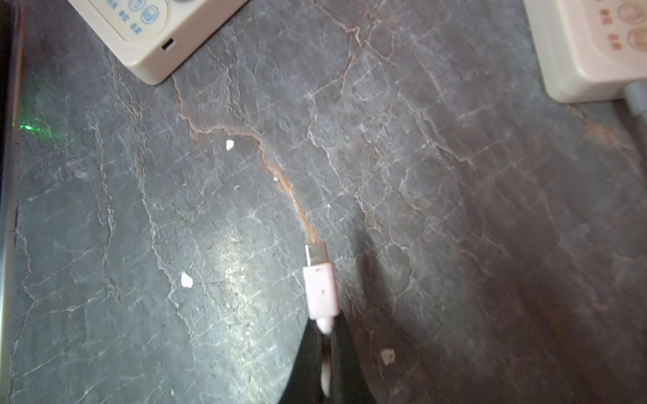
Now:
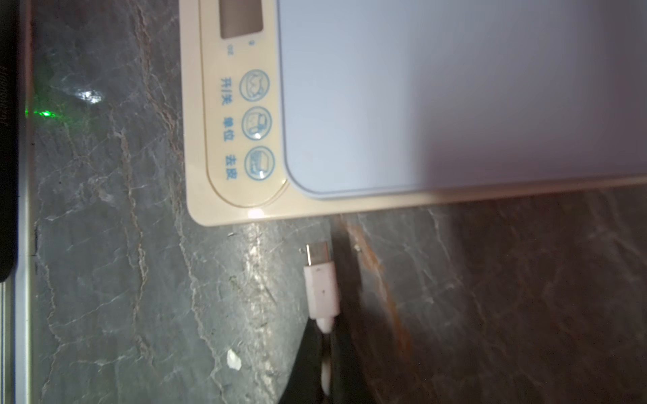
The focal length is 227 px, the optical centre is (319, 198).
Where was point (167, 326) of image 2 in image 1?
[131, 265]
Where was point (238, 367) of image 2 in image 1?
[190, 285]
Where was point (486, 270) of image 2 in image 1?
[362, 178]
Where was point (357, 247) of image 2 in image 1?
[276, 179]
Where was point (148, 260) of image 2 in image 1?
[116, 216]
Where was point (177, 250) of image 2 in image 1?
[139, 205]
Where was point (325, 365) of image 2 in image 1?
on the gripper
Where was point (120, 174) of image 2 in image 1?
[93, 155]
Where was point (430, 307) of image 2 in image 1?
[329, 210]
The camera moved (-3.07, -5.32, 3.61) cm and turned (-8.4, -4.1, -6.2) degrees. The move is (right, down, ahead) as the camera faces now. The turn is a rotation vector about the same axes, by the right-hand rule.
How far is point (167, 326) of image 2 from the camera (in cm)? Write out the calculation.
Match in image 1: (131, 265)
Lens distortion: small, but non-square pixels can throw off triangulation
Estimated depth ≈ 11.0 cm
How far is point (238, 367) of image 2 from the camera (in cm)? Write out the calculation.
Match in image 1: (190, 285)
Lens distortion: small, but non-square pixels can throw off triangulation
Estimated depth ≈ 10.4 cm
